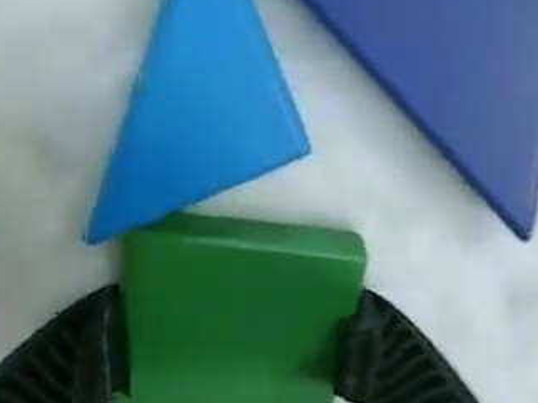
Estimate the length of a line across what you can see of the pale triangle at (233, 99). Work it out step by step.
True size ≈ 2.1 cm
Edges: (140, 69), (300, 122)
Apparent size = √((300 − 140)² + (122 − 69)²) = 169 px
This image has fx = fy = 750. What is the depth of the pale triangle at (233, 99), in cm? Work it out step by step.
Depth = focal length × true size / apparent size = 750 × 2.1 / 169 = 9.3 cm
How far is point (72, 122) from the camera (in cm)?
10.1
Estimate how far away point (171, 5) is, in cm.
8.9
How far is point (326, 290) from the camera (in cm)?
10.7
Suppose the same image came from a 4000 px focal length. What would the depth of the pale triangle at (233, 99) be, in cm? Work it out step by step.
Depth = focal length × true size / apparent size = 4000 × 2.1 / 169 = 49.7 cm
